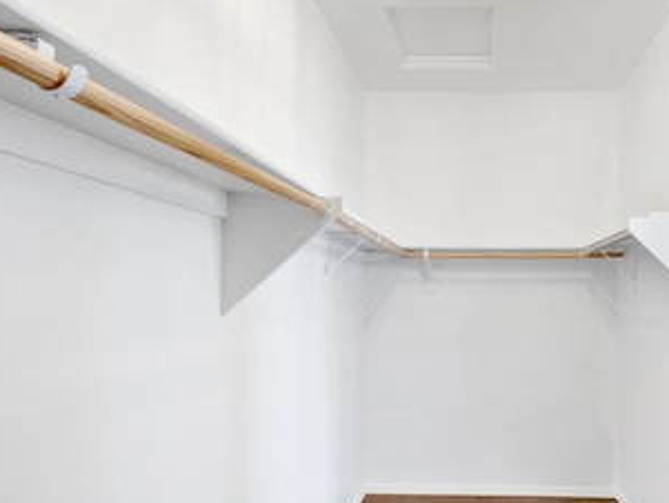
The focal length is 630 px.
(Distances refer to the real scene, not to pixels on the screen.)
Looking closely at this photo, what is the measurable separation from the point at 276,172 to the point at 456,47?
7.68ft

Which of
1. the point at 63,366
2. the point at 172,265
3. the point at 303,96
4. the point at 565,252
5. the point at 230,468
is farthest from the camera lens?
the point at 565,252

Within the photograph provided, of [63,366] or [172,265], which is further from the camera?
[172,265]

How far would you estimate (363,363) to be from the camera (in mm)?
4037

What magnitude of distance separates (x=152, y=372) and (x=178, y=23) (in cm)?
84

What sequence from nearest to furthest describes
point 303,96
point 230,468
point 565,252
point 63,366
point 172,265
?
point 63,366 → point 172,265 → point 230,468 → point 303,96 → point 565,252

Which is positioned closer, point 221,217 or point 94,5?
point 94,5

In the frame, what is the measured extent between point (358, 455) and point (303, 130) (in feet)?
6.93

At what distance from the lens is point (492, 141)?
401 centimetres

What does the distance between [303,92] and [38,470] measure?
195cm

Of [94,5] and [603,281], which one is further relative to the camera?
[603,281]

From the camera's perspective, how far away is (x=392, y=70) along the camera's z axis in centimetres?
374

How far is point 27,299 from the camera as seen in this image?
1171 millimetres

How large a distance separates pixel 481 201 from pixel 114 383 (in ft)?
9.93

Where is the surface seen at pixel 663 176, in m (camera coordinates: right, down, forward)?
(1.60, -0.37, 2.82)

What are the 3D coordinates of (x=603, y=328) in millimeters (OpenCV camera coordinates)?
(1724, 489, 3735)

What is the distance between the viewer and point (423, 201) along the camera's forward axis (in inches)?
161

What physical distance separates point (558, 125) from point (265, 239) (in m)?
2.72

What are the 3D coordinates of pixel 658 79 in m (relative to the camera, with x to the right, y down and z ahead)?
(1.61, -0.86, 2.92)

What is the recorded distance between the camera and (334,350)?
333 centimetres

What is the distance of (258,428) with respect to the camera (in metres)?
2.22

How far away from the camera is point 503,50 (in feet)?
10.8

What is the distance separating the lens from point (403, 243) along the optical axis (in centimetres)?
411
